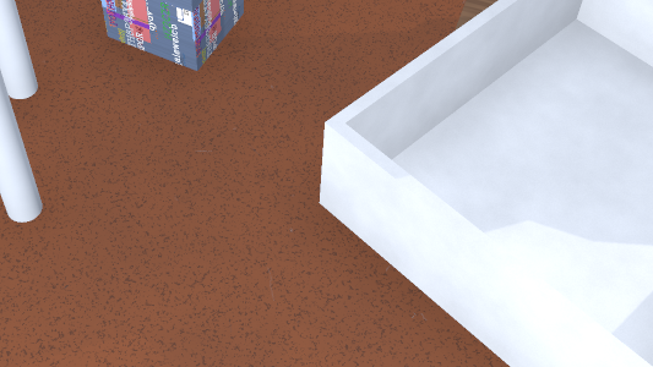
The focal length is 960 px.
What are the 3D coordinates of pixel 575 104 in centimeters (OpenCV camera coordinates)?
(16.7, -5.3, 64.2)

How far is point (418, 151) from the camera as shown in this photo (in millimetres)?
611

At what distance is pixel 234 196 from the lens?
587 mm

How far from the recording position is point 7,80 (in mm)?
614

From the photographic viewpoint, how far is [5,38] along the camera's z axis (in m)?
0.584

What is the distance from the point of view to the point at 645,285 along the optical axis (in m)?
0.557

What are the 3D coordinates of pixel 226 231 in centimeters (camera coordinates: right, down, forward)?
(-6.0, 2.9, 57.0)

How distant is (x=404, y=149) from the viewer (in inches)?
24.06

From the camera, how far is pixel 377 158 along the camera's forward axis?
1.682 feet

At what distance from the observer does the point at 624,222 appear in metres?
0.584

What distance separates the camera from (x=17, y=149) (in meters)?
0.523
